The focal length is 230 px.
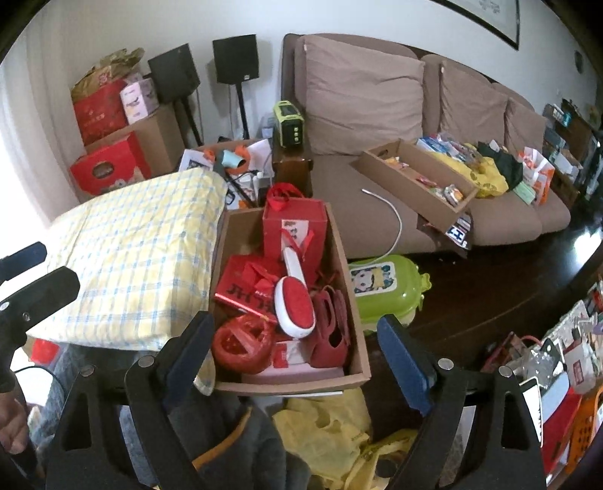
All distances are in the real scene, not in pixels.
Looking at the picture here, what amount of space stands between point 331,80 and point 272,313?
2.756 feet

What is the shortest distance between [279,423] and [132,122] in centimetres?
116.0

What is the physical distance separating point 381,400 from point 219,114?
1472 millimetres

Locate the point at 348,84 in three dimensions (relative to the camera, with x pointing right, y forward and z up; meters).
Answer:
(0.182, 0.729, 0.615)

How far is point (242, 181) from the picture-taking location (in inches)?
30.28

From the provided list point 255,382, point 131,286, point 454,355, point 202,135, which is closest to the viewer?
point 131,286

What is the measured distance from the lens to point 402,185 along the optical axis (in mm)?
647

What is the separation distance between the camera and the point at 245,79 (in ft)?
2.61

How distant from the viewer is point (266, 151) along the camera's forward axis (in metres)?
0.84

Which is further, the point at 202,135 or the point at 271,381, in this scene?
the point at 202,135

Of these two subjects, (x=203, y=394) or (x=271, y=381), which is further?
(x=271, y=381)

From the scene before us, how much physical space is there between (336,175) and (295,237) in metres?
0.40

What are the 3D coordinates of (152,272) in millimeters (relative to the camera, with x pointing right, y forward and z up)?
(-227, 301, -40)

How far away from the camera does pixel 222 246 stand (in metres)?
0.45

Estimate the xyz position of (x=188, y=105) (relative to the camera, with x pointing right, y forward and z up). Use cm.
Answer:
(-49.1, 80.0, 61.7)

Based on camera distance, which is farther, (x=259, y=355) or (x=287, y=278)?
(x=287, y=278)

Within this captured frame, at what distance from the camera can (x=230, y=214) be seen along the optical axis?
20.66 inches

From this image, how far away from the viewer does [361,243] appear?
643 mm

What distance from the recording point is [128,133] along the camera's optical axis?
2.036 feet

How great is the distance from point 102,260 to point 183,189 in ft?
0.74

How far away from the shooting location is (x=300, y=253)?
46.6 cm

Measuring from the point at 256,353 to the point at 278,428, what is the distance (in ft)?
1.27

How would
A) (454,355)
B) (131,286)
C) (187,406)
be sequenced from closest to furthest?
(187,406) < (131,286) < (454,355)
